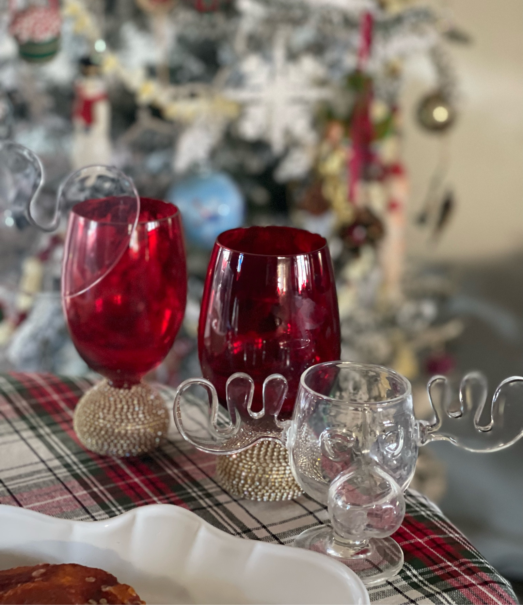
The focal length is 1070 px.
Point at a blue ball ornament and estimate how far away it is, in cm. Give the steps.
Location: (207, 206)
Opposite edges: (191, 175), (221, 232)
Size in the image = √((221 - 191)² + (232 - 175)²) = 64 px
True size ≈ 6.9 cm
Depth = focal length · true size / size in the image = 1070 · 6.9 / 64 = 115.4 cm
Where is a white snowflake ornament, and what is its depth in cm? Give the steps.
Location: (278, 97)
Opposite edges: (275, 154), (282, 31)
Size in the image = √((282 - 275)² + (154 - 31)²) = 123 px
True size ≈ 13.6 cm
Depth = focal length · true size / size in the image = 1070 · 13.6 / 123 = 118.3 cm
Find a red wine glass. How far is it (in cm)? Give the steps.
Location: (121, 309)
Opposite edges: (104, 176), (126, 455)
Size in the image = √((126 - 104)² + (455 - 176)²) = 280 px
True size ≈ 17.9 cm
Depth = focal length · true size / size in the image = 1070 · 17.9 / 280 = 68.4 cm
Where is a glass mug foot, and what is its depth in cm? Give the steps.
Location: (359, 556)
Opposite edges: (298, 536), (401, 566)
Size in the image = √((401 - 298)² + (566 - 536)²) = 107 px
True size ≈ 6.2 cm
Depth = focal length · true size / size in the image = 1070 · 6.2 / 107 = 62.0 cm
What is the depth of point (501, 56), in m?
1.334
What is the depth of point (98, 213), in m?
0.684
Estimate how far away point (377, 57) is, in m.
1.205
